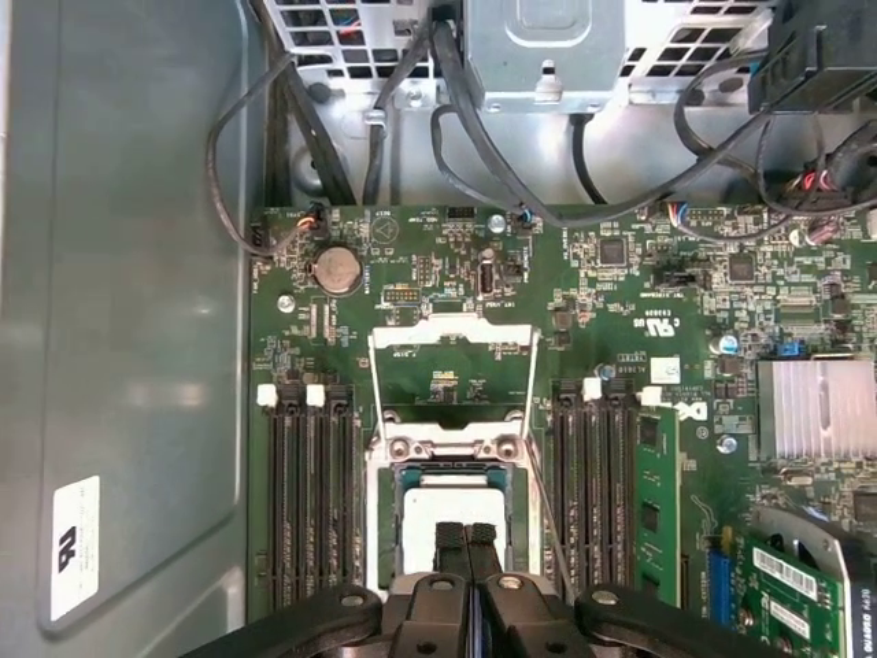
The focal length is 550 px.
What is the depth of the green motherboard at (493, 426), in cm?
23.6
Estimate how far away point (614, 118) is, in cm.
26.1
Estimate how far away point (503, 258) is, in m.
0.244
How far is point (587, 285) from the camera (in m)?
0.243
